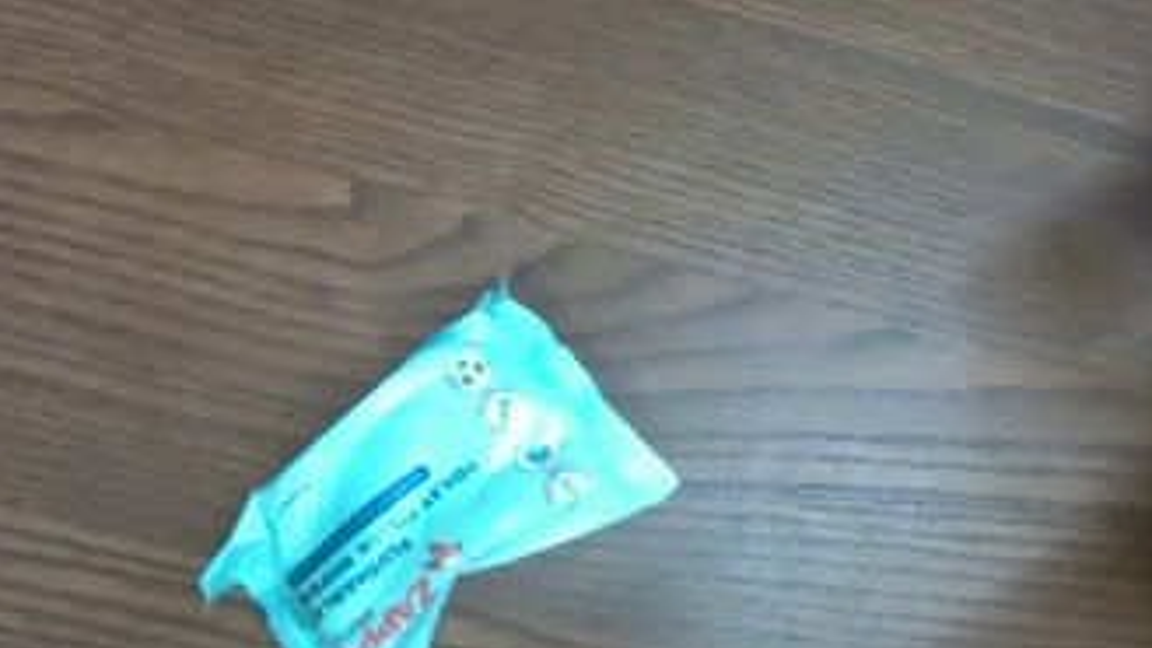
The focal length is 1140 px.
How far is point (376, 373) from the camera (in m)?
0.35
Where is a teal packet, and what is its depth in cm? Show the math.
Location: (481, 460)
Endpoints: (281, 646), (590, 383)
Span in the image = sqrt((590 - 281)^2 + (646 - 383)^2) = 406 px
Real span: about 11.8 cm
Distance = focal length * real span / span in the image = 1140 * 11.8 / 406 = 33.1 cm
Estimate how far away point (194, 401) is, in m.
0.34
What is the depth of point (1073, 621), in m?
0.38
